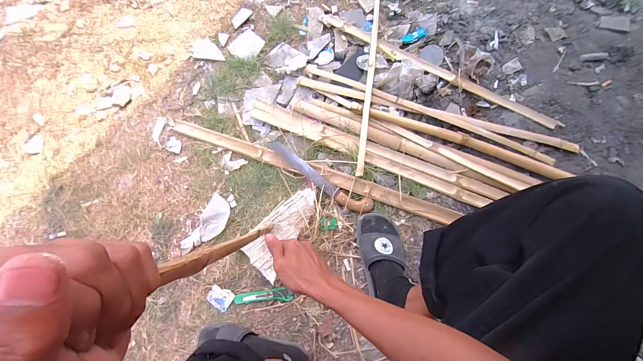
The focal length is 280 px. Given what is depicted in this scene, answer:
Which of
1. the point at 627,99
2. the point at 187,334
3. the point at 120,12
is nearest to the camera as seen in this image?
the point at 187,334

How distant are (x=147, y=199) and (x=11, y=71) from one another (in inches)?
28.40

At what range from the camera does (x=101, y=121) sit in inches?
34.94

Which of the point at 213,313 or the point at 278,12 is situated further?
the point at 278,12

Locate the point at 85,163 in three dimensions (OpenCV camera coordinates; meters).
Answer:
(-0.709, -0.051, 0.833)

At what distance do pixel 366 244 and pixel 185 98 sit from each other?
720 mm

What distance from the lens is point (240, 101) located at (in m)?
0.870

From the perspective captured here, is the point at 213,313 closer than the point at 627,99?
Yes

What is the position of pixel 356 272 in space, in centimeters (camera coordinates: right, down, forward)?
(8.6, 22.7, 68.7)

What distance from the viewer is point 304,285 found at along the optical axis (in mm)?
387

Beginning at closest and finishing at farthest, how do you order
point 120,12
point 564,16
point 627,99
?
point 627,99, point 564,16, point 120,12

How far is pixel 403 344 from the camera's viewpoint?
0.946 ft

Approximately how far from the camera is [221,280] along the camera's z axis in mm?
700

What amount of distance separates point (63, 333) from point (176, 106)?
3.022 feet

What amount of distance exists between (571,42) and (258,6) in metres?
1.049

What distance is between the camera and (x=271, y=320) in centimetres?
66.9

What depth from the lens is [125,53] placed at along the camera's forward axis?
96.7 cm

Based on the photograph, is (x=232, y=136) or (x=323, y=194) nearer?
(x=323, y=194)

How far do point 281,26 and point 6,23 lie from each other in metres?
1.004

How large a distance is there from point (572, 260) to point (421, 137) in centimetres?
51.7

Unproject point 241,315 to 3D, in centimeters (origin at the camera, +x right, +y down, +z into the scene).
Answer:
(-19.4, 33.1, 67.6)

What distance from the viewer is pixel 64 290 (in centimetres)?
9.0

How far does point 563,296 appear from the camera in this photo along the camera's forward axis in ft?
0.957
